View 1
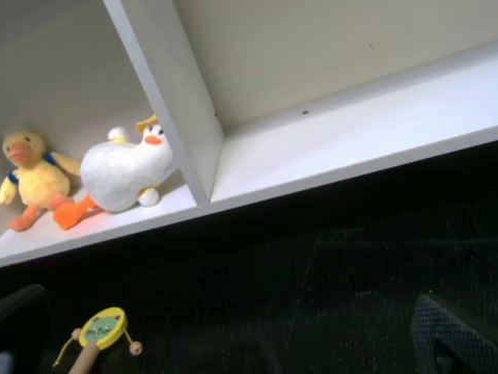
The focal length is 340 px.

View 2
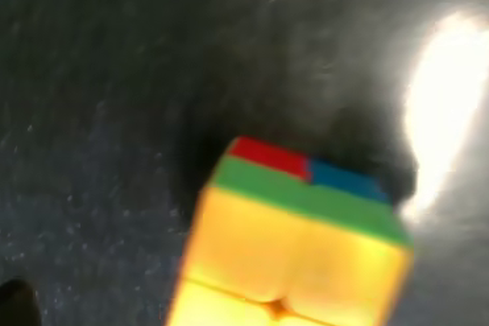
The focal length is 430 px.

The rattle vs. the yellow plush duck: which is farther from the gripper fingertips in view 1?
The yellow plush duck
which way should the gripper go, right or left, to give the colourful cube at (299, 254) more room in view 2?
Left
